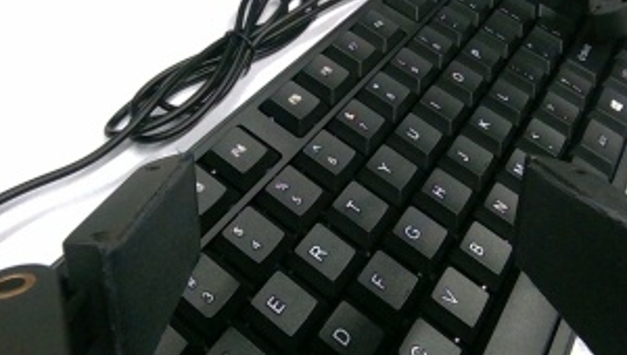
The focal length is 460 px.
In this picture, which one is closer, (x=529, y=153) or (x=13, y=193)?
(x=13, y=193)

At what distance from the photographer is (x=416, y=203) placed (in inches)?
5.75

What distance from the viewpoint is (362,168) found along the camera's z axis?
0.496ft

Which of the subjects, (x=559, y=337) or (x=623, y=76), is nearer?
(x=559, y=337)

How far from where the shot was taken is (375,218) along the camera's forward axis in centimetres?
14.0

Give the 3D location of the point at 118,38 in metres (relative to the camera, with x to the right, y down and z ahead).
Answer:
(-0.084, -0.060, 0.193)

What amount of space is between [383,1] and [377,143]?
81mm

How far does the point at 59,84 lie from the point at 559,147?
7.62 inches

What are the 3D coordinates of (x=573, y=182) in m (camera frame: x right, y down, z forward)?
(0.046, 0.001, 0.079)

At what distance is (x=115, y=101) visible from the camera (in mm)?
176

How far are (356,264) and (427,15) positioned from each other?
0.413ft

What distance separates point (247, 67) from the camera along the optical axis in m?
0.191

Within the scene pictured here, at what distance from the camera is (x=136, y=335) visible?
2.85 inches

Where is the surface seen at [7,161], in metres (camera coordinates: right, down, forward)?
(-0.106, -0.005, 0.157)

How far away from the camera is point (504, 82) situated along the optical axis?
18.1cm

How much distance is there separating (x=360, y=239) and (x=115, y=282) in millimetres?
85

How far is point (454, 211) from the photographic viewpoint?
146mm

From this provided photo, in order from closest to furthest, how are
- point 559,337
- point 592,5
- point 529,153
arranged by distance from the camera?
point 559,337
point 529,153
point 592,5

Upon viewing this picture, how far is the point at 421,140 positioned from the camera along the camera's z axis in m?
0.159

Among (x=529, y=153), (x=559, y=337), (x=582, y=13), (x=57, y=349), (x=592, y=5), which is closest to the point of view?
(x=57, y=349)

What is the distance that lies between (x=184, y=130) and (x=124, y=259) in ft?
0.368

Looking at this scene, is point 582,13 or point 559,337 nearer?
point 559,337
